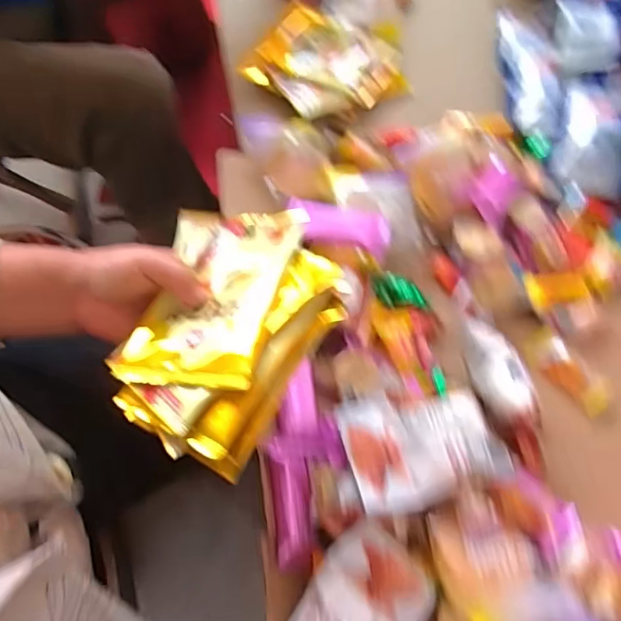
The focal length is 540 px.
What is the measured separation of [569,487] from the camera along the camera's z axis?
505mm

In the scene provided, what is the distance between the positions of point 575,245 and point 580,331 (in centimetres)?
8.8

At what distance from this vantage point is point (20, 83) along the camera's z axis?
64.7cm

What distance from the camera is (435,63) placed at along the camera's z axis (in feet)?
2.543

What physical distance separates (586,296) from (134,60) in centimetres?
57.5

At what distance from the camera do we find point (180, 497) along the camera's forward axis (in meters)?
0.864

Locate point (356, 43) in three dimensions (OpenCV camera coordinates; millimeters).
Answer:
(49, -330, 685)

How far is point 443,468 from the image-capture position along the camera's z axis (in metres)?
0.415

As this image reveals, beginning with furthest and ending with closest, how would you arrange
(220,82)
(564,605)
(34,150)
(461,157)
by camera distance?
1. (220,82)
2. (34,150)
3. (461,157)
4. (564,605)

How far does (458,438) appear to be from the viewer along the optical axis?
436 mm

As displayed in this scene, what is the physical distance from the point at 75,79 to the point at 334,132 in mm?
333

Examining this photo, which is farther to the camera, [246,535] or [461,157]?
[246,535]

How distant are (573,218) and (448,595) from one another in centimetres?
38.8

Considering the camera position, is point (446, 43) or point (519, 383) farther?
point (446, 43)

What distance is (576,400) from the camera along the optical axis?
1.705ft

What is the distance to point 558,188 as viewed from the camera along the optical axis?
1.981ft

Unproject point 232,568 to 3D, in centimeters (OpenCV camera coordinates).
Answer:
(-12.8, 40.1, 81.6)

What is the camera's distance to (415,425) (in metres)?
0.436

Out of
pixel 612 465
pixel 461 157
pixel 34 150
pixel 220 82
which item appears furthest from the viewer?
pixel 220 82

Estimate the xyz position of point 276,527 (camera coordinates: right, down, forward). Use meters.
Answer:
(-0.030, 0.169, 0.413)

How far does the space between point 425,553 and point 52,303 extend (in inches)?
13.62

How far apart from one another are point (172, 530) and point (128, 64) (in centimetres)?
69.9

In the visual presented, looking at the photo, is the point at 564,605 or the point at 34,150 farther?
the point at 34,150
